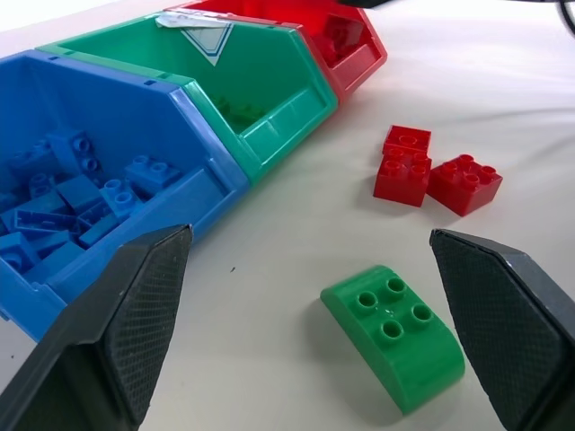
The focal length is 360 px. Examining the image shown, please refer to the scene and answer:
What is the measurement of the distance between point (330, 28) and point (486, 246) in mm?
335

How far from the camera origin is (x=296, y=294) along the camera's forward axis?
182 mm

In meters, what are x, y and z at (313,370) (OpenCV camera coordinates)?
(0.011, 0.066, 0.152)

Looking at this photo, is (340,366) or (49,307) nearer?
(49,307)

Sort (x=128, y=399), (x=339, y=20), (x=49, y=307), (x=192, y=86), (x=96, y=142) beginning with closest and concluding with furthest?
1. (x=128, y=399)
2. (x=49, y=307)
3. (x=192, y=86)
4. (x=96, y=142)
5. (x=339, y=20)

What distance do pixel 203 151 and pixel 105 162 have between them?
10.1cm

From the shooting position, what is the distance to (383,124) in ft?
1.002

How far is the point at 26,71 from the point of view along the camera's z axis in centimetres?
22.6

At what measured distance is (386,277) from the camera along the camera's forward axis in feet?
0.531

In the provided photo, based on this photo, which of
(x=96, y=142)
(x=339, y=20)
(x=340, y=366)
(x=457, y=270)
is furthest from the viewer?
(x=339, y=20)

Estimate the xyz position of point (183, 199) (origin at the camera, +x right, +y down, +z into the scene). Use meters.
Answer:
(-0.050, -0.008, 0.173)

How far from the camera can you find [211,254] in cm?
20.5

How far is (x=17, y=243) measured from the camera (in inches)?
6.44

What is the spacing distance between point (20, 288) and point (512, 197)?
269 mm

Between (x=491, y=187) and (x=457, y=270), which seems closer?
(x=457, y=270)

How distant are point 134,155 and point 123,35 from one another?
0.396ft

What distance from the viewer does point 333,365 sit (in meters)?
0.154

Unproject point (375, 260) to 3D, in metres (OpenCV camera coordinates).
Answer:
(0.049, 0.024, 0.196)

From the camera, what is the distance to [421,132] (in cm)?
26.5

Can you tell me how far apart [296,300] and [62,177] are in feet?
0.624

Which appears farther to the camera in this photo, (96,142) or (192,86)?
(96,142)

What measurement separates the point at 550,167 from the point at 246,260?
225 mm

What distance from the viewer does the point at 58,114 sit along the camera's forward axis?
243 mm
